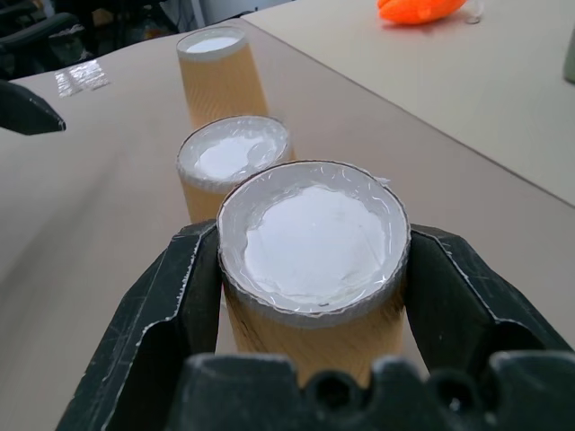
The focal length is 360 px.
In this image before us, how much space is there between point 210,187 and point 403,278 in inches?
3.58

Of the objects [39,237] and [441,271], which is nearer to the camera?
[441,271]

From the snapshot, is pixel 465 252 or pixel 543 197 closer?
pixel 465 252

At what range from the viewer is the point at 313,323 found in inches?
3.01

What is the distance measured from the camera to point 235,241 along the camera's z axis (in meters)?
0.093

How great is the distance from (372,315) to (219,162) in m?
0.102

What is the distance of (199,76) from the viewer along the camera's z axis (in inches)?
10.36

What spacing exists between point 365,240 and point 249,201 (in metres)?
0.035

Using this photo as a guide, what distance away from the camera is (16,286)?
234 millimetres

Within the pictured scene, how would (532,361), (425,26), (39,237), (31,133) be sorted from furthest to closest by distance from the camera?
(425,26)
(39,237)
(31,133)
(532,361)

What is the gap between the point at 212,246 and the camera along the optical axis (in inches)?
3.47

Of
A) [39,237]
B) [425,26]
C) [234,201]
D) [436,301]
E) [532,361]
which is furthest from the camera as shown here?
[425,26]

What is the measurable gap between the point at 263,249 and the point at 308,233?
13 mm

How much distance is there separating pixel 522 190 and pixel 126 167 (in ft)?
1.044

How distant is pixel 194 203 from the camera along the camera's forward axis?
0.163 metres

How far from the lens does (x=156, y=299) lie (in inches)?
2.47

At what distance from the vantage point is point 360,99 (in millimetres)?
361

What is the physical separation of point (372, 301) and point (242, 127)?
0.122 metres

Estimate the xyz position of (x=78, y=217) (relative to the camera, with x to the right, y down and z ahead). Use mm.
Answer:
(-161, 3, 278)

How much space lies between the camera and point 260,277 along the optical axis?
8.5 centimetres

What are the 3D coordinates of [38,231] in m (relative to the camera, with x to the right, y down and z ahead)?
(-0.188, 0.013, 0.272)

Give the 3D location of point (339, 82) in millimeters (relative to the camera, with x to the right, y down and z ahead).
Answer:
(63, -148, 398)

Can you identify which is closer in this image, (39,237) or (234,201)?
(234,201)
